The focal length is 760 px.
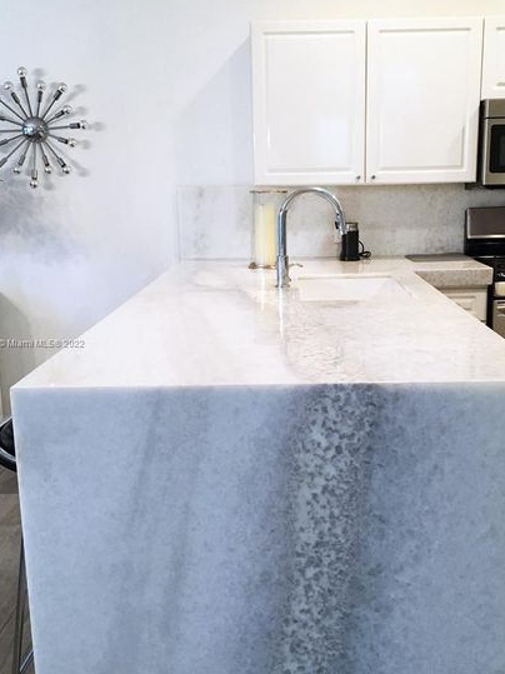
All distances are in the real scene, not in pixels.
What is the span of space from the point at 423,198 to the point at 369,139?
0.57m

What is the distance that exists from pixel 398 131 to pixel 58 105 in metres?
1.72

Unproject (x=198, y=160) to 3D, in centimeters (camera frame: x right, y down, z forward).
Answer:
(-28, -91, 396)

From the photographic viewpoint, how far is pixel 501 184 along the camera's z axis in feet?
11.9

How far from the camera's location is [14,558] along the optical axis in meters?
2.79

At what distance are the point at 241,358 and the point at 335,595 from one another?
552 mm

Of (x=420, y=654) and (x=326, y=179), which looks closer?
(x=420, y=654)

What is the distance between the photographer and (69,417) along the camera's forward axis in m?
1.56

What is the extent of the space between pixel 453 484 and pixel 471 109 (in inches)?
99.2

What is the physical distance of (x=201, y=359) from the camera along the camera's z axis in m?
1.73

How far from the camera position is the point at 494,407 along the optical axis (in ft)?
4.89

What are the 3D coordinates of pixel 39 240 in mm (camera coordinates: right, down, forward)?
(-1118, -505, 4052)

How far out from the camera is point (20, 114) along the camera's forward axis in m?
3.91

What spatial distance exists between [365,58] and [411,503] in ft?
8.39

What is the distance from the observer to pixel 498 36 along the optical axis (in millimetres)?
3479

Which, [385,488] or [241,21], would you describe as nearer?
[385,488]

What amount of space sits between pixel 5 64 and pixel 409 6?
2.04 metres

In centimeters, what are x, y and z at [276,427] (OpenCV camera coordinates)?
(5, 18, 153)

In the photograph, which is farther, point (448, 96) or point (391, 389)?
point (448, 96)

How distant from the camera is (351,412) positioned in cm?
151

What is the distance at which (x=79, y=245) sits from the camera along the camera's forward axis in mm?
4053
